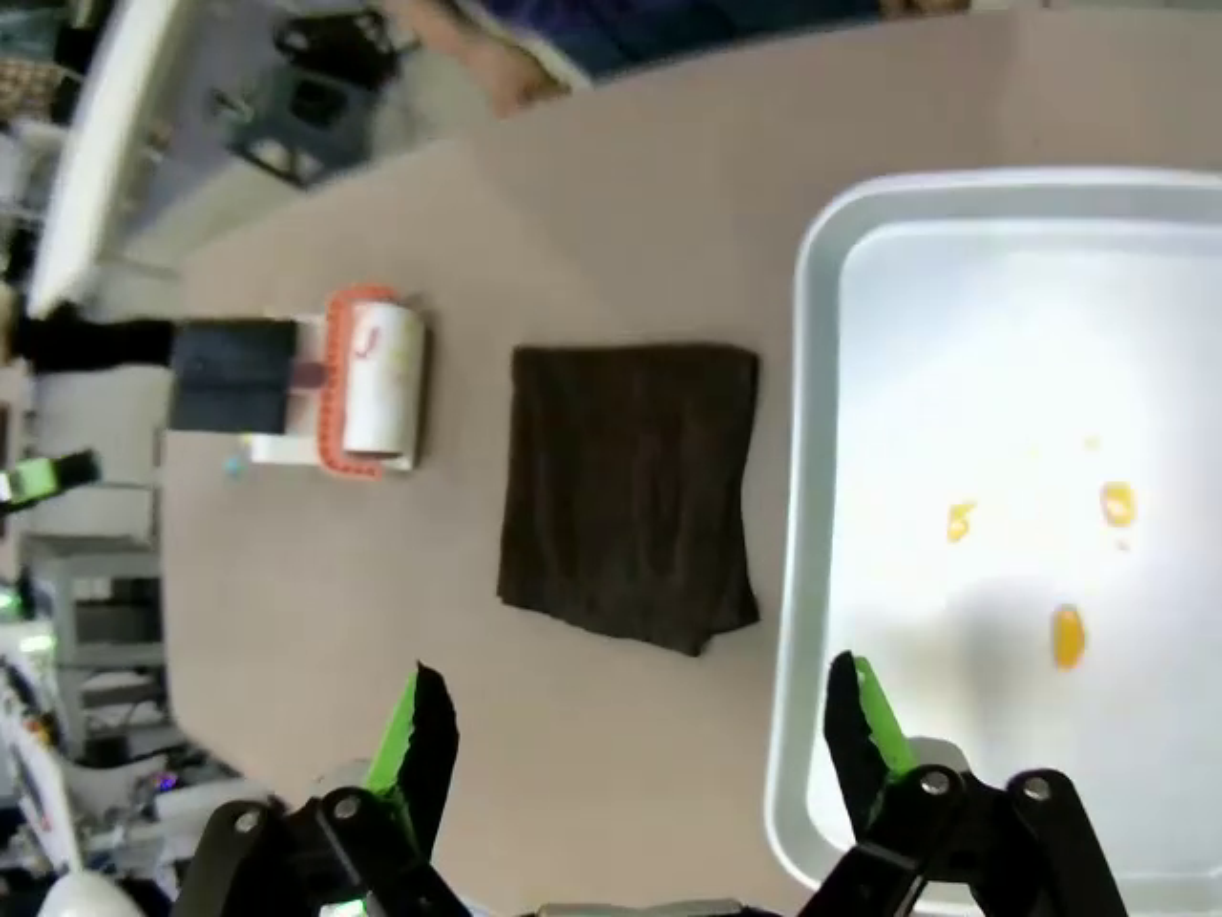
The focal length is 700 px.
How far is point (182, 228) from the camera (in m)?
2.31
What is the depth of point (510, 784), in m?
0.43
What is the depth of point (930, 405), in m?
0.31
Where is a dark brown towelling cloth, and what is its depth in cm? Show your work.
Position in the image: (631, 438)
Edge pixels: (628, 348), (628, 637)
Apparent size = 637 - 348 = 289 px
Physical size ≈ 16.6 cm
Distance from the camera = focal length × physical size / apparent size = 700 × 16.6 / 289 = 40.2 cm
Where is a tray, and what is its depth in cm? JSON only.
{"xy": [1007, 333], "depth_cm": 29.2}
